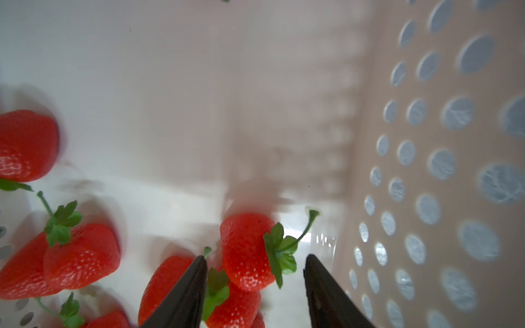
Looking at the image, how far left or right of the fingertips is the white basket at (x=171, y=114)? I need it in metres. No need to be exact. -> 0.05 m to the left.
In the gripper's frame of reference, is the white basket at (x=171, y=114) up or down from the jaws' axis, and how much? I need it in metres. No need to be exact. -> 0.06 m up.
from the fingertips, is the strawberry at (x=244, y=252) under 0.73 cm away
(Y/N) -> N.
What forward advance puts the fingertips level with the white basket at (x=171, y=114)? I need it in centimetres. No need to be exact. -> 5 cm.
